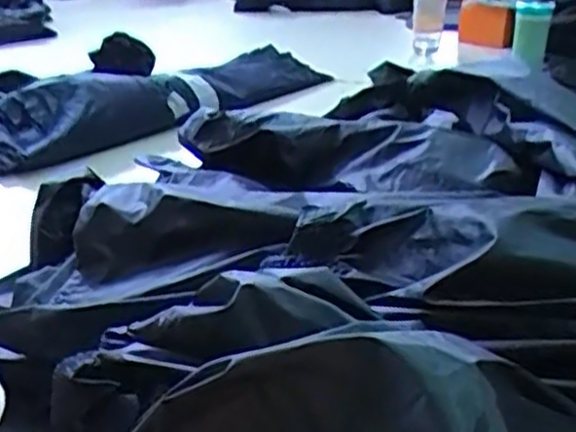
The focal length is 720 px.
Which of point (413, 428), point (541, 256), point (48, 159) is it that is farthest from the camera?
point (48, 159)

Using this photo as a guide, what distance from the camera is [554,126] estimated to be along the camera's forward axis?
495mm

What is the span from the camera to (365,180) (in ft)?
1.963

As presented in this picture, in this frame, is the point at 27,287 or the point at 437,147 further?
the point at 27,287

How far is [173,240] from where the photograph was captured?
619 millimetres

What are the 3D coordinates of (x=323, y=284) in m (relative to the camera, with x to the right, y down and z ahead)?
(0.020, 0.039, 0.408)

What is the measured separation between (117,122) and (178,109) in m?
0.132

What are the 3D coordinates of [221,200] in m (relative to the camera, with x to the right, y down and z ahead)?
(-0.057, -0.013, 0.614)

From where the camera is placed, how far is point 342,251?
1.605 ft

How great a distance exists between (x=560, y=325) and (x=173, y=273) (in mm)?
332

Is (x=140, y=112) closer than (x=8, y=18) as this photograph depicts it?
Yes

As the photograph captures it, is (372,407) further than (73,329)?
No

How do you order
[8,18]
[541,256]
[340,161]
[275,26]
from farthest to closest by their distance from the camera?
[275,26], [8,18], [340,161], [541,256]

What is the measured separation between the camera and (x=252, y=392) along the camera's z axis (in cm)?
31.4

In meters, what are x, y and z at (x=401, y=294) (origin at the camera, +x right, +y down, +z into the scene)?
(0.066, 0.045, 0.424)

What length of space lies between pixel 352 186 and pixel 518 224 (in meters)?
0.216

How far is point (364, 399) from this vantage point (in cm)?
30.2

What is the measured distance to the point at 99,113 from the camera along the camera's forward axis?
122.4 centimetres

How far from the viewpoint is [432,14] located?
1692 millimetres

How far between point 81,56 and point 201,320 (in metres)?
2.338

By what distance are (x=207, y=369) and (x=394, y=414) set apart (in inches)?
3.32

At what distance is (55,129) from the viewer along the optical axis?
117.5 cm

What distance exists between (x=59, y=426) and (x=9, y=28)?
5.758ft
